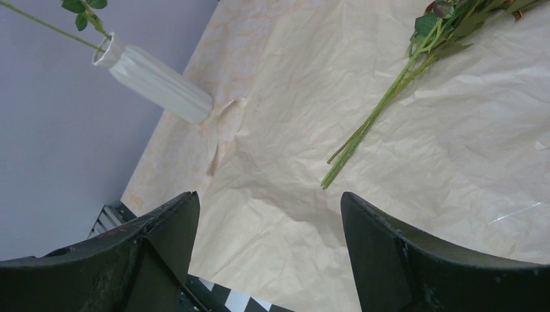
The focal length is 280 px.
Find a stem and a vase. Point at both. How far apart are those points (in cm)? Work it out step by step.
Stem: pixel (43, 23), depth: about 56.4 cm
Vase: pixel (140, 71), depth: about 52.7 cm
Difference across the image: about 24.4 cm
Depth difference = 56.4 - 52.7 = 3.7 cm
Straight-line distance = sqrt(difference across the image^2 + depth difference^2) = sqrt(24.4^2 + 3.7^2) = 24.7 cm
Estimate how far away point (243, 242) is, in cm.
42.2
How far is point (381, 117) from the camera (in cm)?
40.5
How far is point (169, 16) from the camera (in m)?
0.80
